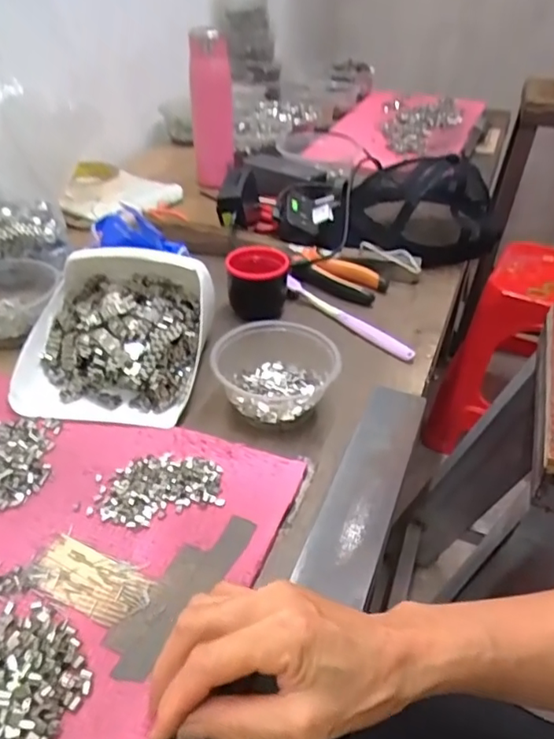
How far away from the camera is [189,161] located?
3.200 ft

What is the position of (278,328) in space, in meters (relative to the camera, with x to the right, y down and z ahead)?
(0.001, -0.036, 0.512)

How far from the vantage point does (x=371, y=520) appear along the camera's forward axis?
0.406m

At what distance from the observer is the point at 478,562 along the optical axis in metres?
0.620

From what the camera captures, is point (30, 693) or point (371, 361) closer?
point (30, 693)

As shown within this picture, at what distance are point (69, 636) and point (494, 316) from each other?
1.105m

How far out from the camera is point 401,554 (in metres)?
1.087

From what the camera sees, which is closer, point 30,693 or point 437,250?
point 30,693

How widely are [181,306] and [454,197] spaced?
0.444 m

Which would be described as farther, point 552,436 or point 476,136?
point 476,136

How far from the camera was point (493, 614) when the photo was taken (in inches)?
12.40

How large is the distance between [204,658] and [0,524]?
0.200m

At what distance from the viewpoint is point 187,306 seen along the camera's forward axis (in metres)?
0.544

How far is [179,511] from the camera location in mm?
400

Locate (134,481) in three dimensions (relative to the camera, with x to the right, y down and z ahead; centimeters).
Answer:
(-10.3, 8.1, 41.3)

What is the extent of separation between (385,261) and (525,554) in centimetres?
34.9

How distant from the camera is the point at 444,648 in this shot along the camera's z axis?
291mm

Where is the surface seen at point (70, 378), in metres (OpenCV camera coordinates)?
(-0.181, 0.008, 0.499)

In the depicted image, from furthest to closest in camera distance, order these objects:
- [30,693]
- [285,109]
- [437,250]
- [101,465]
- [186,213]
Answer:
1. [285,109]
2. [186,213]
3. [437,250]
4. [101,465]
5. [30,693]

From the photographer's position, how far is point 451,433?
1.398m

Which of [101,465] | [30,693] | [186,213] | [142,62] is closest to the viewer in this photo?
[30,693]

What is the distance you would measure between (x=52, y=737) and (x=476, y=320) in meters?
1.154

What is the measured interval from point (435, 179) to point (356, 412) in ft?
1.292
